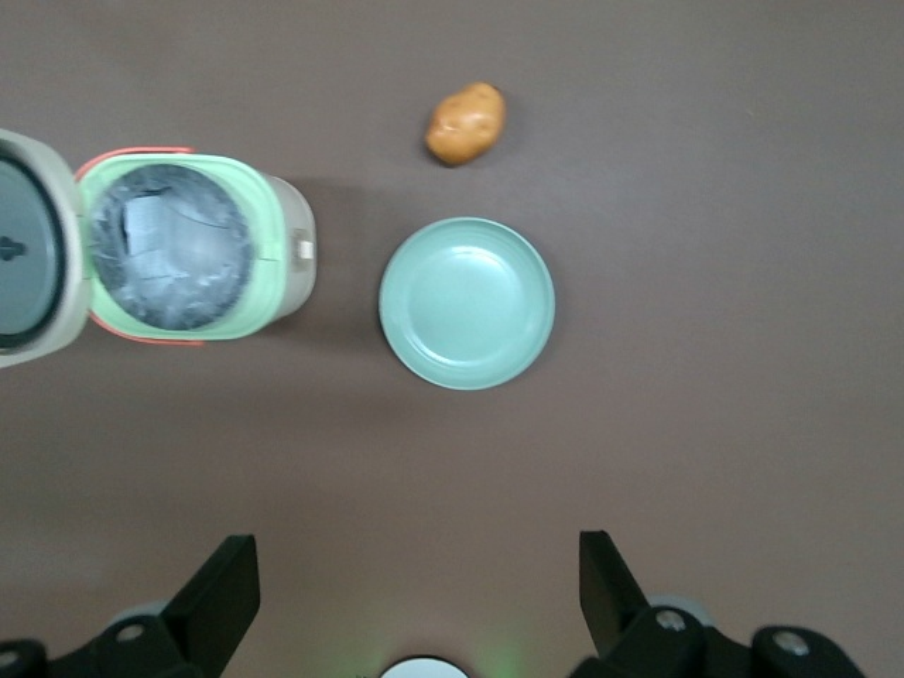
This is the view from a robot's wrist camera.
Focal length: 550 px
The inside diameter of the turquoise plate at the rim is 186 millimetres.
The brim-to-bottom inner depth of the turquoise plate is 16 millimetres.
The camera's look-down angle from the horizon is 80 deg.
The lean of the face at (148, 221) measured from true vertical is 87 deg.
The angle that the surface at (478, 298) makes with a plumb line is 89 deg.
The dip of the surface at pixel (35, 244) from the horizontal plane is 42 deg.
